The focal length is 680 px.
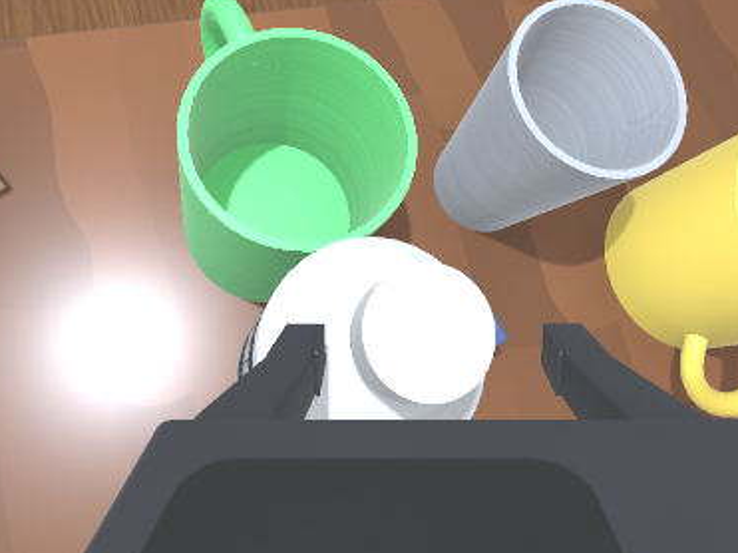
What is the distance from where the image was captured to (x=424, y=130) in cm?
33.2

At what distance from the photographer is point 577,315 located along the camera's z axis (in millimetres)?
332

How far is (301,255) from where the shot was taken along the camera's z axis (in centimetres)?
21.0

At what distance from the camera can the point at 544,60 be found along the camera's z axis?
0.877ft

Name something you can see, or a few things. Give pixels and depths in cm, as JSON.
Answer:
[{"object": "bottle", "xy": [392, 331], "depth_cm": 14.6}, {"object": "mug", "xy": [285, 150], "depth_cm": 30.9}, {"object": "cup", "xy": [575, 102], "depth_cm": 28.2}]

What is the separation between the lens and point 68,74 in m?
0.297

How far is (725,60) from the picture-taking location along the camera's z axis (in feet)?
1.271

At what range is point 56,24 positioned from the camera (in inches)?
45.14

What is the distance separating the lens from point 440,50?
34.3cm
